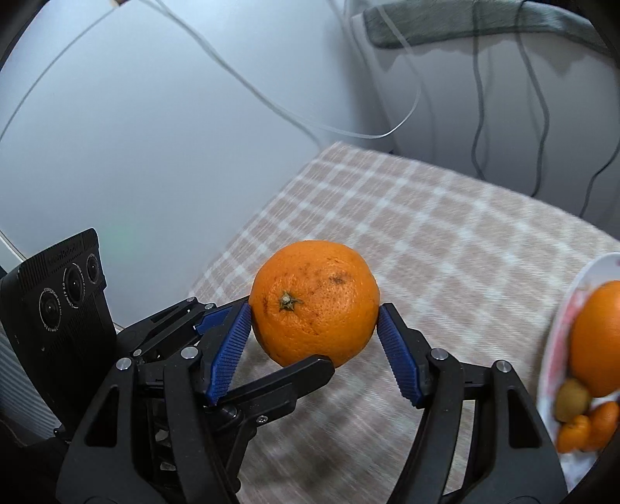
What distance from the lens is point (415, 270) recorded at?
18.7 cm

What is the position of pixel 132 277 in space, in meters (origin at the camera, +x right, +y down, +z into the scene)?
(-0.249, 0.045, 0.260)

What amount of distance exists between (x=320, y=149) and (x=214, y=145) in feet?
0.598

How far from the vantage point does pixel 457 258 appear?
0.569 feet

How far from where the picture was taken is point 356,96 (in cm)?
38.4

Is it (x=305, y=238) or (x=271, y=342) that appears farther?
(x=305, y=238)

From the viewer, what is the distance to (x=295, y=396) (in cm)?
8.1

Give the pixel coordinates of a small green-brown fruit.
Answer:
(573, 399)

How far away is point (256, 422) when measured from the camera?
7.1 centimetres

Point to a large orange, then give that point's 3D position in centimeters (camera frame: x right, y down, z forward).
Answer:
[314, 302], at (0.1, 2.5, 10.1)

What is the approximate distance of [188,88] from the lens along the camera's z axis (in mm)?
220

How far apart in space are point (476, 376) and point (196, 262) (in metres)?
0.343

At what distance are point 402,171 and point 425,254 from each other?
4.71 inches

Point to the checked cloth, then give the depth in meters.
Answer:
[445, 248], 0.184 meters

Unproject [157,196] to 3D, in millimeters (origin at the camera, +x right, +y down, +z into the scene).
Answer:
(-195, -61, 251)

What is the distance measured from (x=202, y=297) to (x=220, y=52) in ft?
1.086

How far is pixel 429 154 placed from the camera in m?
0.435

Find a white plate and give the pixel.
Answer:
[558,349]

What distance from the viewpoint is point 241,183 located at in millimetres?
321

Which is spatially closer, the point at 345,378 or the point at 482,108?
the point at 345,378

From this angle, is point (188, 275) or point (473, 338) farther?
point (188, 275)
